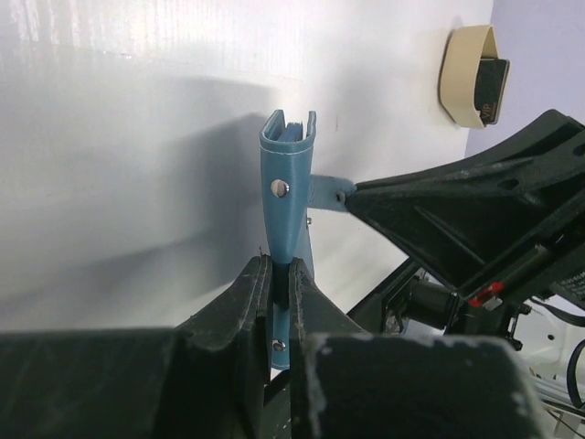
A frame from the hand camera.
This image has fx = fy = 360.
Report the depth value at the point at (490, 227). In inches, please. 7
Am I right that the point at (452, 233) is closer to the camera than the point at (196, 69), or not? no
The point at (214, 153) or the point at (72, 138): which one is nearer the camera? point at (72, 138)
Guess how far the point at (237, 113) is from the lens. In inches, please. 7
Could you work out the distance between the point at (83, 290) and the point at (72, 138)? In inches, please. 2
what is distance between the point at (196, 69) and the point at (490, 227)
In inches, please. 6
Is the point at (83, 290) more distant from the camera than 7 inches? no
